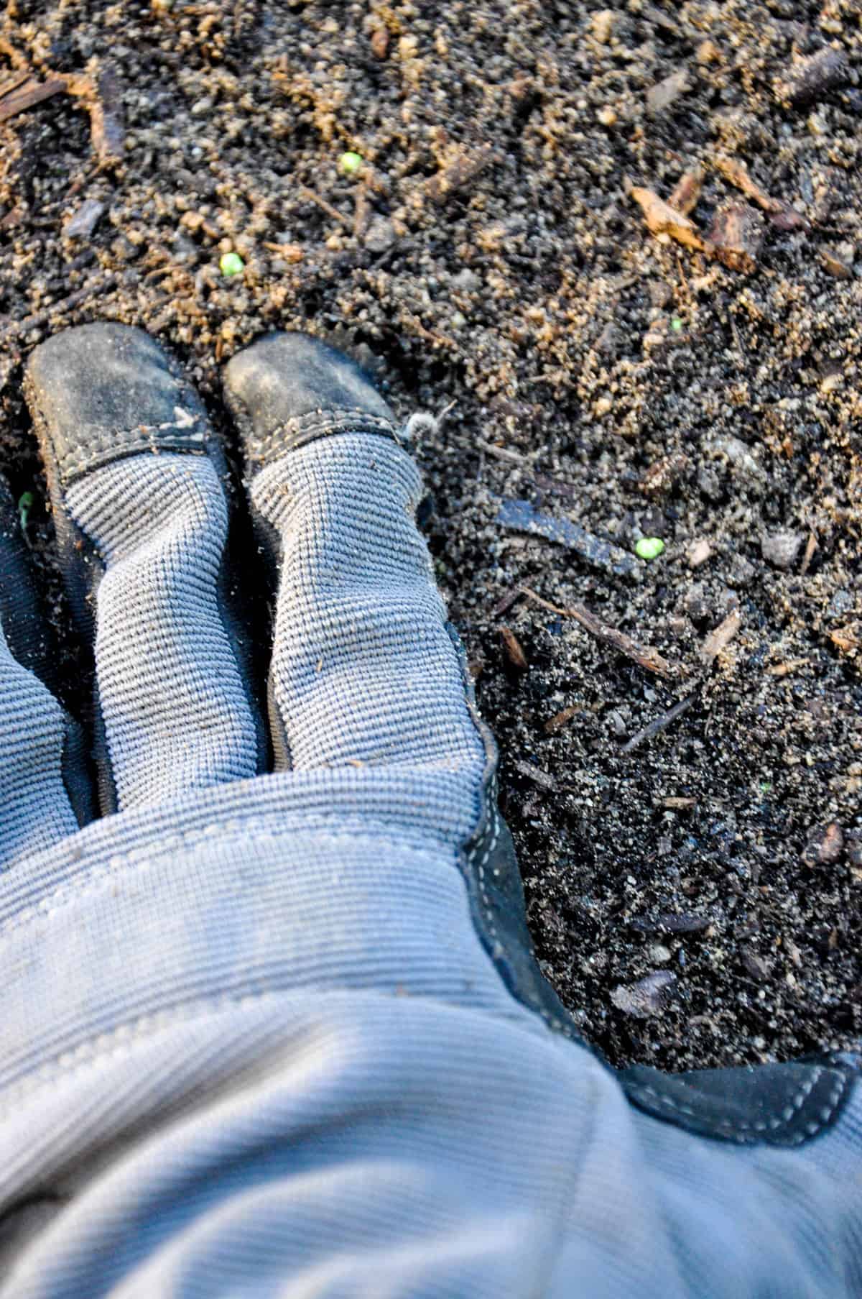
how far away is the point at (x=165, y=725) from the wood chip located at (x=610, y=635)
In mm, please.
Looks like 55 millimeters.
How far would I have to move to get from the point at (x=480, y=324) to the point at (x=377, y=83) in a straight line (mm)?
Close to 38 millimeters.
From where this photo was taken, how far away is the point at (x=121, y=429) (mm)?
Roughly 175 millimeters.
